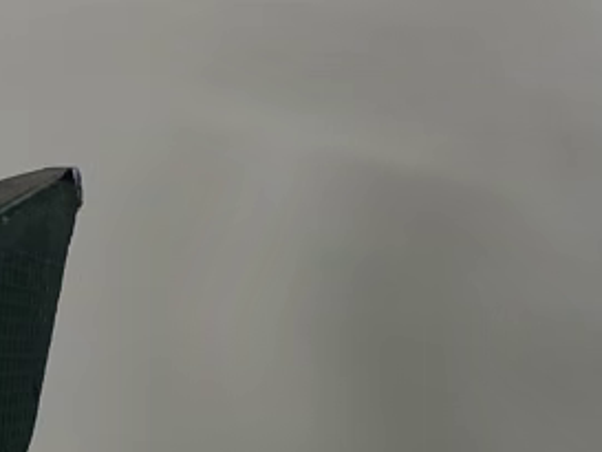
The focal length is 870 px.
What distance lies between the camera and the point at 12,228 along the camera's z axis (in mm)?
81

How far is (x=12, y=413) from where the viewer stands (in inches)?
3.16

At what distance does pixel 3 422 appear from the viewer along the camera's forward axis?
7.8cm

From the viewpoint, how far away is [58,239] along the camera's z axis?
95 mm

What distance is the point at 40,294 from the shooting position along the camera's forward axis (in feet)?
0.290
